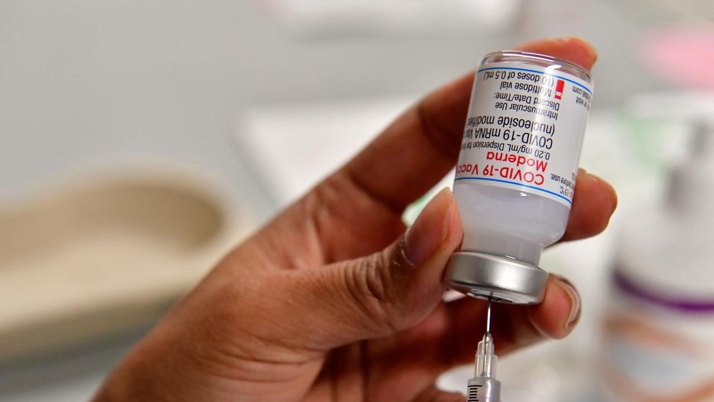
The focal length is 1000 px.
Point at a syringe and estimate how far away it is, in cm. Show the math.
Pixel: (485, 369)
Opposite edges: (482, 401), (489, 299)
Size in pixels = √((489 − 482)² + (401 − 299)²) = 102 px
Actual size ≈ 2.1 cm
Depth = focal length × actual size / size in pixels = 1000 × 2.1 / 102 = 20.6 cm
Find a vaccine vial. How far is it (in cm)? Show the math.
Pixel: (517, 171)
Opposite edges: (492, 297), (539, 55)
Size in pixels = √((539 − 492)² + (297 − 55)²) = 247 px
Actual size ≈ 4.9 cm
Depth = focal length × actual size / size in pixels = 1000 × 4.9 / 247 = 19.8 cm
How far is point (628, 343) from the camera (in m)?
0.248
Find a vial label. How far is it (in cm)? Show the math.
Pixel: (525, 129)
Opposite edges: (515, 188), (536, 66)
Size in pixels = √((536 − 515)² + (188 − 66)²) = 124 px
Actual size ≈ 2.4 cm
Depth = focal length × actual size / size in pixels = 1000 × 2.4 / 124 = 19.4 cm
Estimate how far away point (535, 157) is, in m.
0.197
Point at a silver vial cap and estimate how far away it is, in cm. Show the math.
Pixel: (495, 277)
Opposite edges: (446, 268), (545, 287)
Size in pixels = √((545 − 446)² + (287 − 268)²) = 101 px
Actual size ≈ 2.0 cm
Depth = focal length × actual size / size in pixels = 1000 × 2.0 / 101 = 19.8 cm
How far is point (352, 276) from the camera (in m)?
0.204
